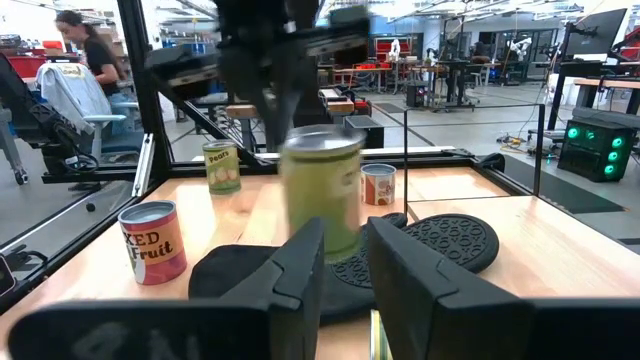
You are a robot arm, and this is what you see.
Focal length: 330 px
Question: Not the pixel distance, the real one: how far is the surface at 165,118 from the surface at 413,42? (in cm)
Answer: About 489.4 cm.

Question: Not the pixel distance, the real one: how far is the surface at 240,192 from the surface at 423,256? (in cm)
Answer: About 61.8 cm.

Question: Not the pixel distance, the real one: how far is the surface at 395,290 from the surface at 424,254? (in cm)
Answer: About 1.3 cm.

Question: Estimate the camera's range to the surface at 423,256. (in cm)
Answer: About 7.6 cm.

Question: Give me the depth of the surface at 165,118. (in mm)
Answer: About 741 mm.

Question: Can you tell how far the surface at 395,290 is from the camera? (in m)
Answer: About 0.083 m.

